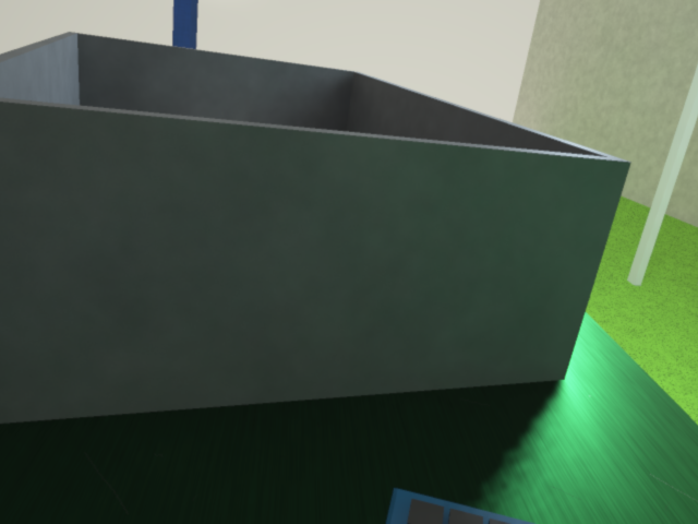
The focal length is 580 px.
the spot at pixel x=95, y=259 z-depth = 30 cm
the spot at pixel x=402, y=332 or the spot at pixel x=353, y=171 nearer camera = the spot at pixel x=353, y=171
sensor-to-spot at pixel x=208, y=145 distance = 30 cm
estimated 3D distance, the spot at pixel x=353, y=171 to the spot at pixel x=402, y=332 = 11 cm
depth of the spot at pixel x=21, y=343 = 31 cm
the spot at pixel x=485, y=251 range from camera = 37 cm
